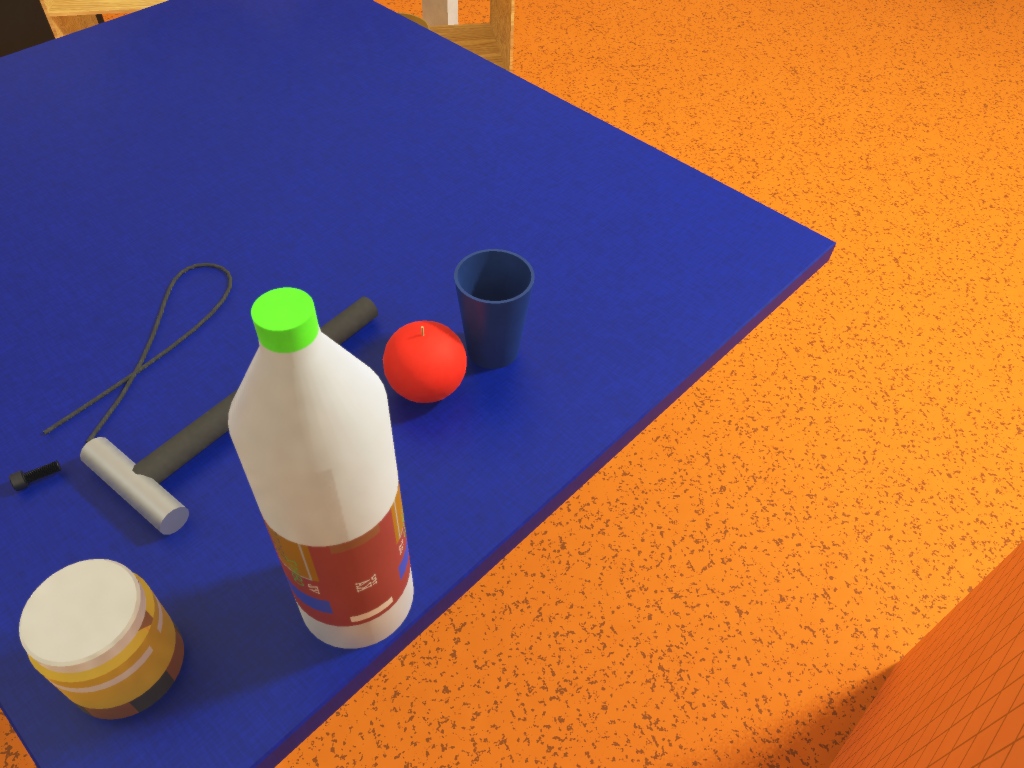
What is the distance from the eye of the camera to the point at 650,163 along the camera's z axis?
1.02 meters

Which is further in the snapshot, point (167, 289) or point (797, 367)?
point (797, 367)

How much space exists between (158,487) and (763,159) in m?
1.91

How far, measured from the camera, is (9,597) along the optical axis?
61.9 cm

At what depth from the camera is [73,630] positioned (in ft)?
1.66

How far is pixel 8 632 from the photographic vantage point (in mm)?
602

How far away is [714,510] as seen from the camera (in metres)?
1.45

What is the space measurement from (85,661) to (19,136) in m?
0.79

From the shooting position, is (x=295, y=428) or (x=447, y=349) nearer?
(x=295, y=428)

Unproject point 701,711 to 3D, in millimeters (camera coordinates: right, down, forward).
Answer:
(286, 495, 1215)

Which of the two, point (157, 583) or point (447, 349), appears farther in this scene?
point (447, 349)

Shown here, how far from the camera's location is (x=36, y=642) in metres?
0.50

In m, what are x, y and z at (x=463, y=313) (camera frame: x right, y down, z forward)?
(-0.045, -0.065, 0.739)

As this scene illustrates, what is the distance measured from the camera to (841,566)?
1.38 m

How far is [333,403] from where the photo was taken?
41.8 centimetres

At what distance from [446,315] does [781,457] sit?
928 millimetres

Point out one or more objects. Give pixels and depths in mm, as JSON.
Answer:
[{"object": "cup", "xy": [493, 319], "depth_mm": 722}, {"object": "bolt", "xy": [38, 473], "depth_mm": 681}]

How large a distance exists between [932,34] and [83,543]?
9.664ft
